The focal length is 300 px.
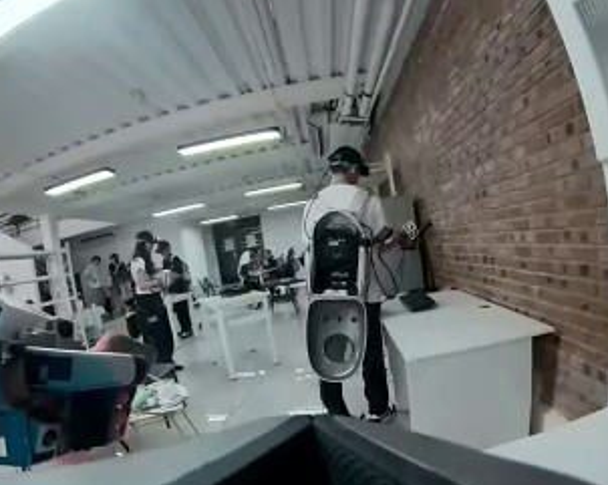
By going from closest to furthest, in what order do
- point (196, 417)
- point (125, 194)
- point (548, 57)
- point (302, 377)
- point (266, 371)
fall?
point (548, 57) < point (196, 417) < point (302, 377) < point (266, 371) < point (125, 194)

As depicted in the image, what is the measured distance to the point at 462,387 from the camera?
0.983m

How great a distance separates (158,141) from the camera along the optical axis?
3368mm

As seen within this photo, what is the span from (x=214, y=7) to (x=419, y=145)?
70.76 inches

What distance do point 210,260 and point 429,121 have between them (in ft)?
11.408

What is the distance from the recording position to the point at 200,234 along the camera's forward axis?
443.0 centimetres

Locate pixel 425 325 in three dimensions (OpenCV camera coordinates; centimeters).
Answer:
(57.0, 38.0, 132.5)

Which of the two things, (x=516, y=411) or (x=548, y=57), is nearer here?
(x=548, y=57)

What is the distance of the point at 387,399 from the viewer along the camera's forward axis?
178.8cm

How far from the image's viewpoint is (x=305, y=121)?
3860 mm

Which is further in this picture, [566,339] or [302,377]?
[302,377]

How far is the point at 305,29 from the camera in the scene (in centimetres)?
221.4

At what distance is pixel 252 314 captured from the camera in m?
3.144

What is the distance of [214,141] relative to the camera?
3.286m

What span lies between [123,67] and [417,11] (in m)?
2.261

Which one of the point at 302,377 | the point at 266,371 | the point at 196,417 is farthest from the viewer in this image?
the point at 266,371

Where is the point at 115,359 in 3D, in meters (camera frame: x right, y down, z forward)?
(-0.150, 0.090, 0.209)

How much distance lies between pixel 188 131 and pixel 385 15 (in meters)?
2.468

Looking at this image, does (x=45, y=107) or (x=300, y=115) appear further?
(x=300, y=115)

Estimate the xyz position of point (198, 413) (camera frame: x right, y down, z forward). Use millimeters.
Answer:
(-867, 1371, 2169)

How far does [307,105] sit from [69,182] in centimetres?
317.3

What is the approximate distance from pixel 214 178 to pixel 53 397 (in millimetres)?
4192

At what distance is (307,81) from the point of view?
3.044 metres
